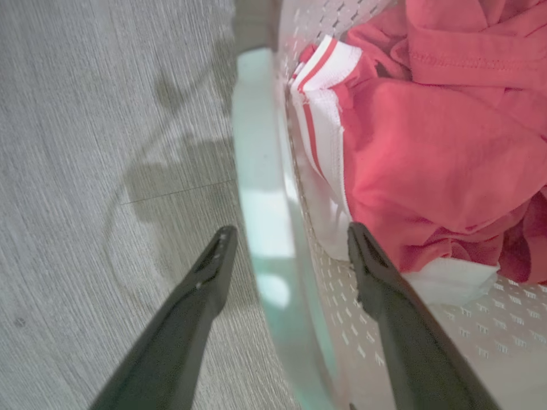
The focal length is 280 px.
**Compute the depth of point 344,159 in camera coordinates. Report lengths in centimeters. Tell me briefly.**
Roughly 15.0 cm from the viewpoint.

**checking depth order, point 492,270 or point 74,81 nearer the camera? Answer in a sentence.**
Point 492,270 is in front.

**Please determine whether point 437,281 is closer to the camera than point 86,329.**
Yes.

**Which of these two is further from the camera: point 454,241, point 211,350? Answer in a sentence.**
Point 211,350, it's more distant.

**How long would a straight line from point 492,270 to point 74,81 be? Report lengths in centimeters. Tell me briefly.**
32.8 cm or so.

**I want to know how far point 86,329 is from point 211,350. Report lengths in centimeters. Answer in a sentence.**
I'd say 11.1 cm.

**What's the straight distance from point 344,159 over to point 437,281? Report lengths in centimeters. Answer in a sentence.**
My estimate is 11.3 cm.

